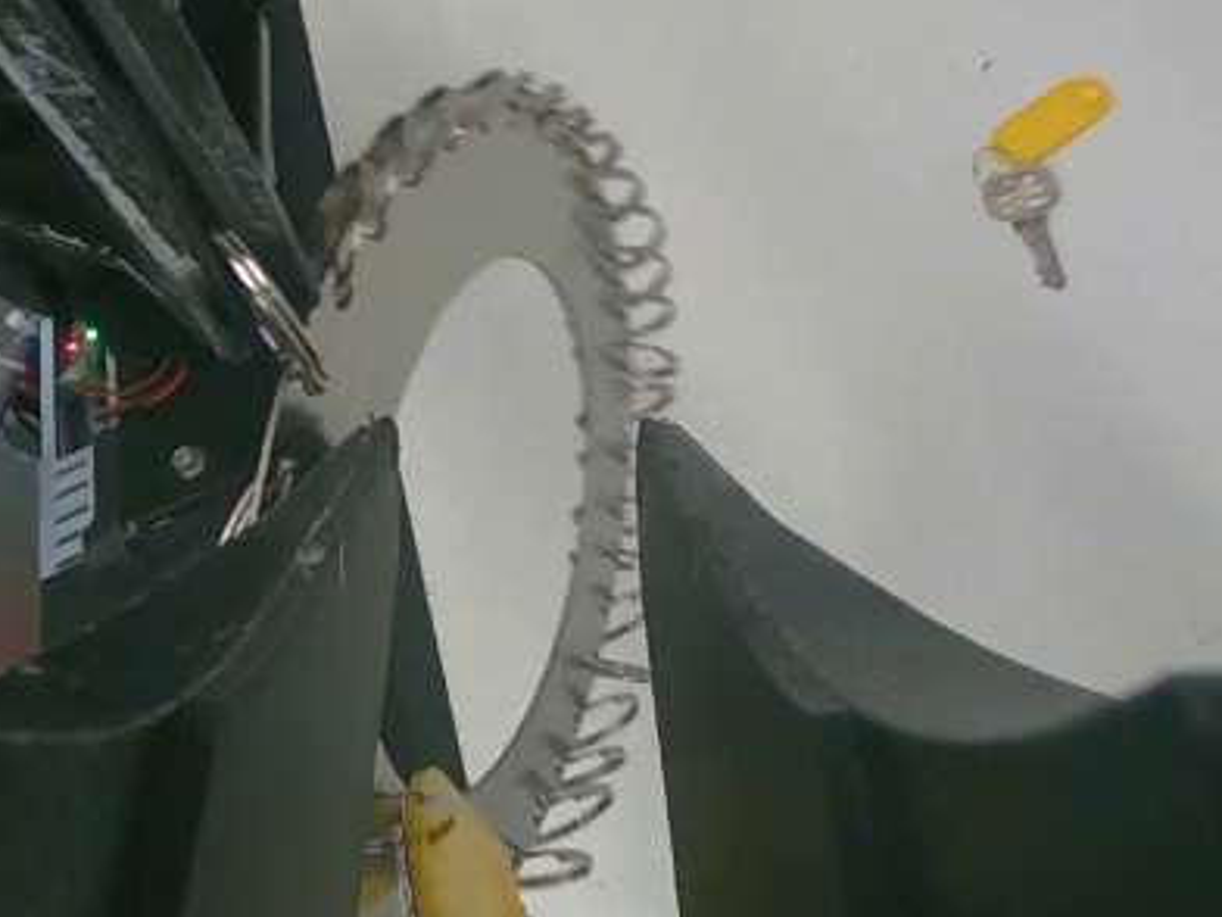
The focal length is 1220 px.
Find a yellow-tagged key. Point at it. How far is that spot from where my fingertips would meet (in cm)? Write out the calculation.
Where the fingertips would meet: at (516, 456), depth ~ 14.9 cm
Yellow-tagged key: at (1073, 107), depth ~ 44.8 cm
Forward = object depth - fingertip depth = 44.8 - 14.9 = 29.9 cm
Right of the fingertips ~ 20.3 cm
Down from the fingertips ~ -9.3 cm
Straight-line distance = sqrt(forward**2 + right**2 + down**2) = sqrt(29.9**2 + 20.3**2 + (-9.3)**2) = 37.3 cm
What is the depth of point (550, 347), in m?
0.479
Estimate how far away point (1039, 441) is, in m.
0.392
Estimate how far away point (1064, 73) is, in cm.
45.9
